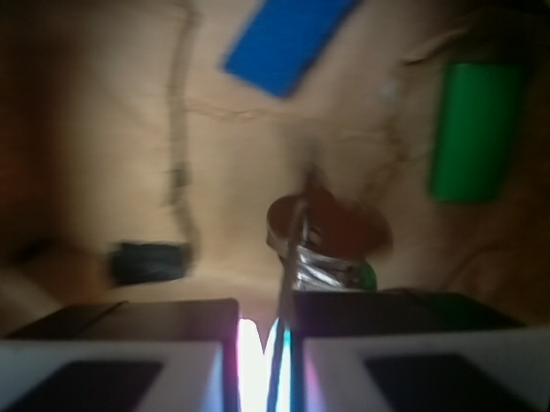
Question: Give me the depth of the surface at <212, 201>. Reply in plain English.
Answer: The distance from the camera to the surface at <212, 201> is 0.172 m.

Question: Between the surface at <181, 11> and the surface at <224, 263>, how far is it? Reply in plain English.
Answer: distance from the surface at <224, 263> to the surface at <181, 11> is roughly 0.132 m

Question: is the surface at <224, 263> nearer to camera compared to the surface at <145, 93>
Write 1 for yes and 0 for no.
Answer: 0

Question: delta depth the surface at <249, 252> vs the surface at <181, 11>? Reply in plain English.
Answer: Taking the surface at <181, 11> as the reference, the surface at <249, 252> is farther away by 0.042 m.

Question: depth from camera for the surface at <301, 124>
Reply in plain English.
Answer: Relative to the camera, the surface at <301, 124> sits at a depth of 0.158 m.

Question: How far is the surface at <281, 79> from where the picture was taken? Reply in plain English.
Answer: The range from the camera to the surface at <281, 79> is 0.151 m.

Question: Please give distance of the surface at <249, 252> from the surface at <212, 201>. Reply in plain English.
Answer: The vector from the surface at <249, 252> to the surface at <212, 201> has a length of 0.036 m.

